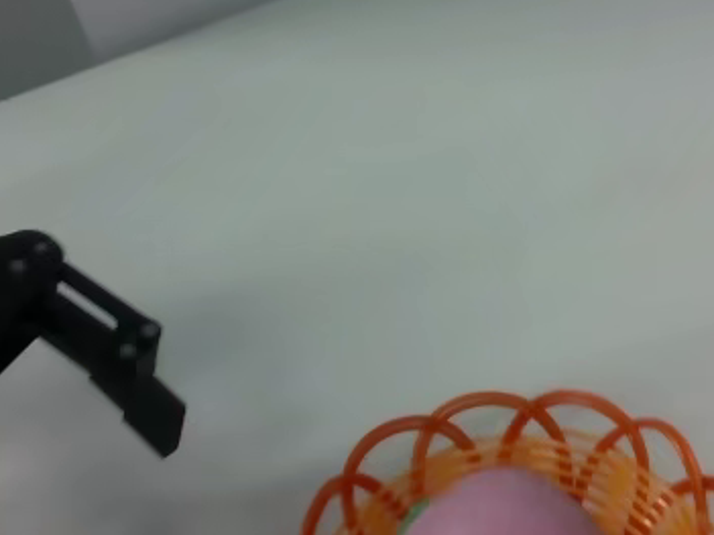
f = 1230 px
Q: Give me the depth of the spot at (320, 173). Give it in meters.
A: It's 0.58 m away.
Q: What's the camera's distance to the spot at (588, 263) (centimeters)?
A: The depth is 47 cm.
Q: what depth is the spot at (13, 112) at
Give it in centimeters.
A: I'd estimate 73 cm.
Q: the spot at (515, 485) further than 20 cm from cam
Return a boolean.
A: True
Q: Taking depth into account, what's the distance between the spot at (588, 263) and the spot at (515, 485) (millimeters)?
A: Just about 178 mm.
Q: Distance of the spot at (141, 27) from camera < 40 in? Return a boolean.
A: True
